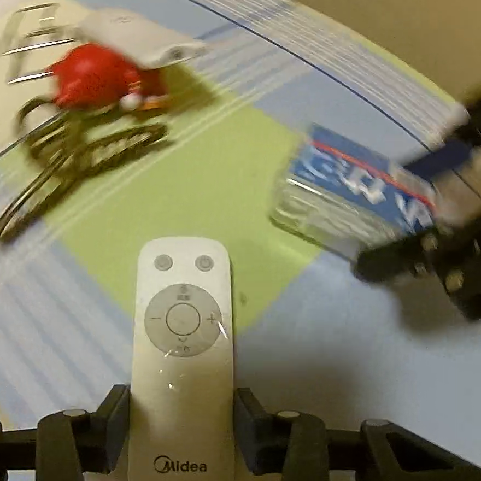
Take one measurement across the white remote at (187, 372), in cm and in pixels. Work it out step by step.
True size ≈ 4.0 cm
Opposite edges: (131, 371), (233, 373)
Apparent size = √((233 - 131)² + (373 - 371)²) = 102 px
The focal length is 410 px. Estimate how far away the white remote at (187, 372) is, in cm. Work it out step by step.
Depth = focal length × true size / apparent size = 410 × 4.0 / 102 = 16.1 cm
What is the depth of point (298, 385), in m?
0.176
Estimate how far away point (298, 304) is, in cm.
19.0
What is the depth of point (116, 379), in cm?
17.6
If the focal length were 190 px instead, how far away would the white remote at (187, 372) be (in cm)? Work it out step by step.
Depth = focal length × true size / apparent size = 190 × 4.0 / 102 = 7.5 cm
